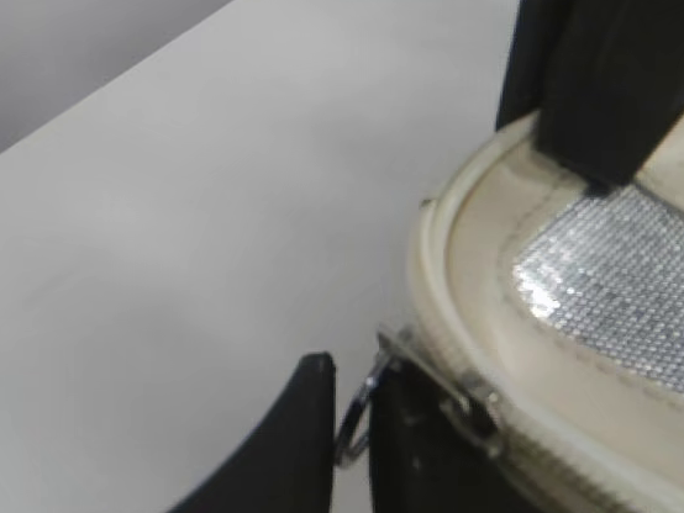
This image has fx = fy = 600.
The 3D distance between point (217, 135) and point (130, 458) comes to 0.14 m.
The distance between the camera and point (388, 248) comes out to 0.24 m.
Point (27, 402) has a depth from the camera of 0.21 m.
In this image, the depth of point (130, 458) is roughly 0.20 m.
The distance between the camera and point (399, 479) comes out to 0.08 m.
